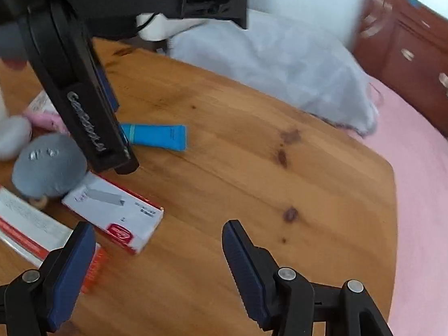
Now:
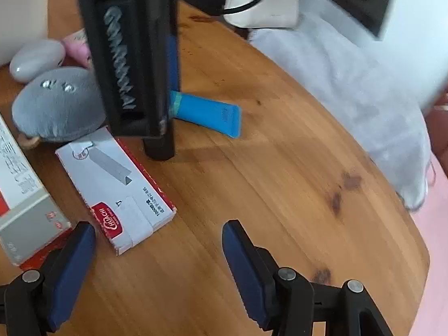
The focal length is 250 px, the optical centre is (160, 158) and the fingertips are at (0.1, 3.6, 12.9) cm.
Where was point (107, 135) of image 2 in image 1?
[94, 177]
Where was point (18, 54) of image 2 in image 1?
out of view
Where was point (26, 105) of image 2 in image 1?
[27, 177]
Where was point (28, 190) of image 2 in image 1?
[58, 234]
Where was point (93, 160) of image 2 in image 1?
[92, 198]
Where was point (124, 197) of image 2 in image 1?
[125, 214]
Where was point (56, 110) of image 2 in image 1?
[52, 172]
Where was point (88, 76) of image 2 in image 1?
[63, 139]
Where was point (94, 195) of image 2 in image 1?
[104, 220]
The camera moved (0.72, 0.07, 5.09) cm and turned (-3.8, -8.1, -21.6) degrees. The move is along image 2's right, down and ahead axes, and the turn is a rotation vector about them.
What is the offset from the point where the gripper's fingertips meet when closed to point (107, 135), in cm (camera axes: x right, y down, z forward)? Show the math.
In image 1: (94, 177)
Lens distortion: too large to triangulate
Depth ≈ 14.5 cm
Right of the camera = (x − centre x) × depth ÷ focal length = (107 − 160) × 14.5 ÷ 250 = -3.1 cm
Down from the camera = (y − centre y) × depth ÷ focal length = (135 − 158) × 14.5 ÷ 250 = -1.3 cm
From the fingertips = (right, down, depth) − fingertips = (-3.1, -1.3, 14.5) − (0.1, 3.6, 12.9) = (-3.2, -4.9, 1.6) cm
Between the fingers? no
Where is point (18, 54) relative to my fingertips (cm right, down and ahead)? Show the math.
In image 1: out of view, so can't triangulate
Depth ≈ 18.0 cm
Right of the camera ≈ -12.5 cm
Down from the camera ≈ -9.2 cm
From the fingertips = (right, down, depth) − fingertips = (-12.5, -9.2, 18.0) − (0.1, 3.6, 12.9) = (-12.6, -12.8, 5.1) cm
Between the fingers? no
